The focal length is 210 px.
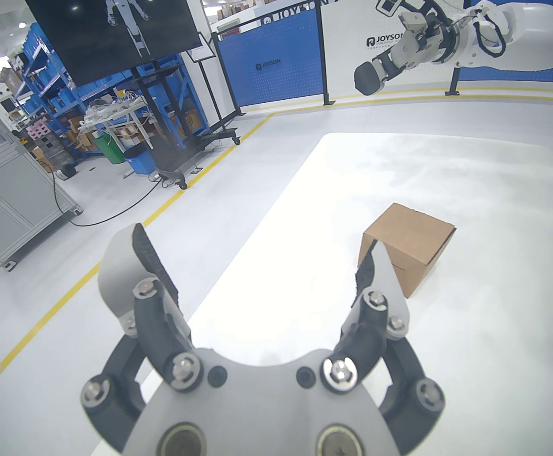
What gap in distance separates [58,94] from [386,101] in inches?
180.84

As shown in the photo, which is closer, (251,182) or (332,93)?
(251,182)

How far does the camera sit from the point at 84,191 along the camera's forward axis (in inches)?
114.74

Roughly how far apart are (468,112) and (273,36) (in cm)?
241.5

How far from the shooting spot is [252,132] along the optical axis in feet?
9.043

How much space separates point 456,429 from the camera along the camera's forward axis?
17.3 centimetres

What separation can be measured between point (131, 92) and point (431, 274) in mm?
3053

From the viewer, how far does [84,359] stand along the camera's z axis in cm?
100.2

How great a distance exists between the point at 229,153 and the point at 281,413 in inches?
103.15

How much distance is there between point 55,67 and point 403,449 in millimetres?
4197

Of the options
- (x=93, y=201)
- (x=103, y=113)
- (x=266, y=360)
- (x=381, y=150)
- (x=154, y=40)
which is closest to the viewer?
(x=266, y=360)

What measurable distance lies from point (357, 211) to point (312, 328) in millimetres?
257

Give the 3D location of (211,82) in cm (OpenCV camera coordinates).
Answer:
(-78.1, -219.0, 295.2)

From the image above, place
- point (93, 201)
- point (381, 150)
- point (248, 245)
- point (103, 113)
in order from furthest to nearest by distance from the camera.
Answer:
point (93, 201) > point (103, 113) > point (381, 150) > point (248, 245)

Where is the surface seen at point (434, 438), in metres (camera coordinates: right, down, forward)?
(0.165, 0.200, 0.174)

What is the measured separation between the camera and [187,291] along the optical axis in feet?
3.793

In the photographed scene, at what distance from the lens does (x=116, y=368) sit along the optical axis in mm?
71

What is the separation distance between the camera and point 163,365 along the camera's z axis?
0.203 feet

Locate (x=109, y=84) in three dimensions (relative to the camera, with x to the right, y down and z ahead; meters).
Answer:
(-1.806, -1.715, 2.250)

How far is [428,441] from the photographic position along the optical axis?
0.173 m

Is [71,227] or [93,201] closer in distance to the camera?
[71,227]

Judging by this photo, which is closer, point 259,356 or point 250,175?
point 259,356

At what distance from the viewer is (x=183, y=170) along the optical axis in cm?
240.8
